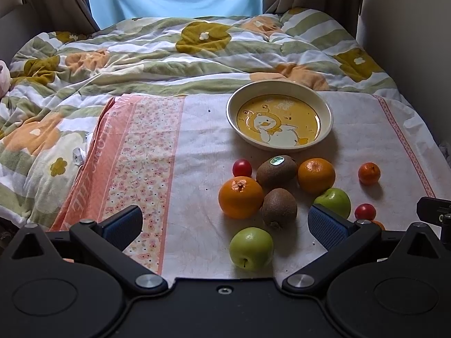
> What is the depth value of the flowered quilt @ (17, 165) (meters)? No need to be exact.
0.65m
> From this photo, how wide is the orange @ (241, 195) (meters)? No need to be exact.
0.06m
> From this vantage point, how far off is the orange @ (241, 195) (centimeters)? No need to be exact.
33cm
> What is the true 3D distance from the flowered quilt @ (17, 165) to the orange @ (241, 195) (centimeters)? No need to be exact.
78cm
